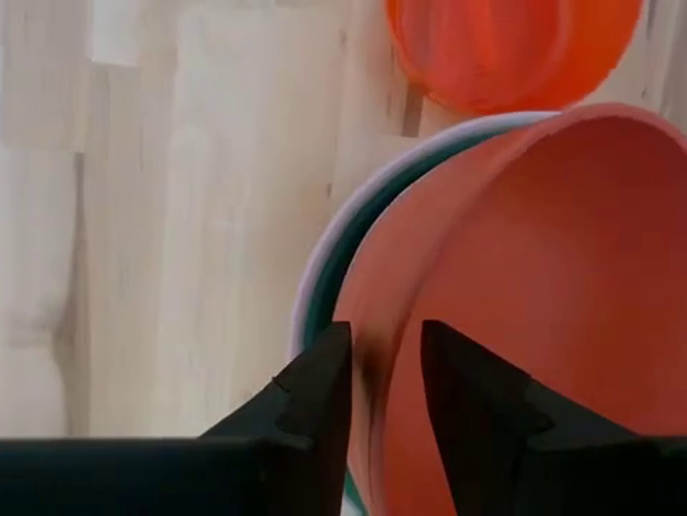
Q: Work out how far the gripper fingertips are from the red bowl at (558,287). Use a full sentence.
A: Right now, the red bowl at (558,287) is 86 millimetres from the gripper tips.
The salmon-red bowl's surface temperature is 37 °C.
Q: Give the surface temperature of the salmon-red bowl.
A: Its surface temperature is 37 °C.
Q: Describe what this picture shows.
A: A black two-jawed gripper is at the rim of a salmon-red bowl stacked with teal and pale lavender bowls on a light wooden surface, with a translucent orange container nearby.
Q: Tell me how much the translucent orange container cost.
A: I can't tell its price from the photo.
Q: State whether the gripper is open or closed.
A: The gripper is open, with its two jaws apart.
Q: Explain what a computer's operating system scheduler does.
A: It decides which processes or threads get to run on the processor and when.
